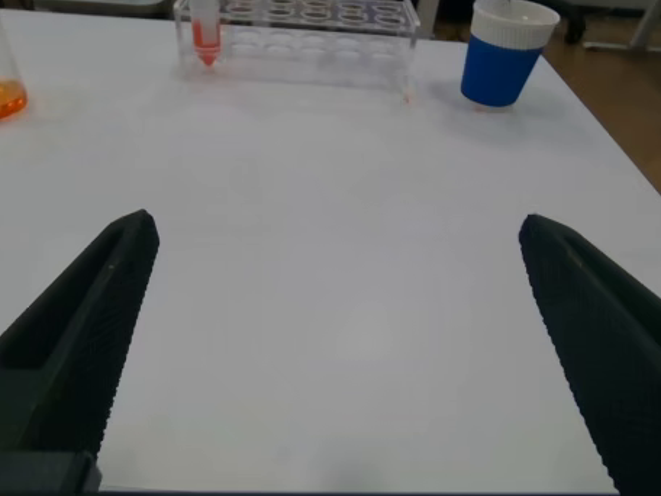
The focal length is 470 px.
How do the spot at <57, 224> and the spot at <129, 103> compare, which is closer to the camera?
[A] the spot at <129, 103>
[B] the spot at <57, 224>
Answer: [B]
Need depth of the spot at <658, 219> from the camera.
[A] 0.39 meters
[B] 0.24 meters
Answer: [A]
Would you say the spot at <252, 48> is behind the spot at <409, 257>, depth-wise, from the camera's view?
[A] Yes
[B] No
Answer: [A]
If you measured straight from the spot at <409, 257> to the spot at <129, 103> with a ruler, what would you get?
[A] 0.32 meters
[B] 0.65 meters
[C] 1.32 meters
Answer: [A]
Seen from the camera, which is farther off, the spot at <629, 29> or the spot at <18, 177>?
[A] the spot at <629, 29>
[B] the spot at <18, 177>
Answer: [A]
